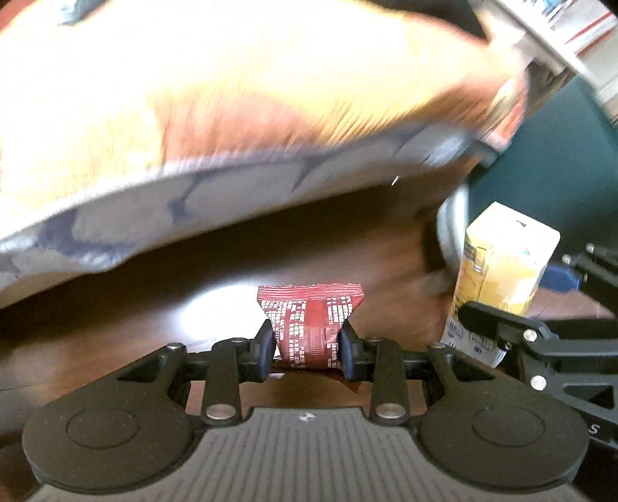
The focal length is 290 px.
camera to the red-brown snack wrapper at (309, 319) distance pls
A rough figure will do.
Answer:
14 cm
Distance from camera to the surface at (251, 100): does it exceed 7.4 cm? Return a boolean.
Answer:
True
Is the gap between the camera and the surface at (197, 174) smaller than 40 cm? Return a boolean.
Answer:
True
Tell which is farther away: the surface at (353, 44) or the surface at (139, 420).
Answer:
The surface at (353, 44)
